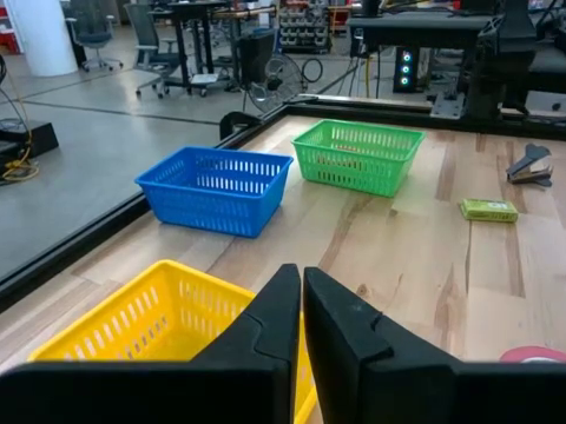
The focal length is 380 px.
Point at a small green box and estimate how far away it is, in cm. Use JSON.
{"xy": [495, 211], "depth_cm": 46.5}
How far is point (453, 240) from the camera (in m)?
0.44
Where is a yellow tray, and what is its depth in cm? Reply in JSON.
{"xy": [160, 318], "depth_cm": 31.4}
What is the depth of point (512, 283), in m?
0.38
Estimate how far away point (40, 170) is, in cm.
245.7
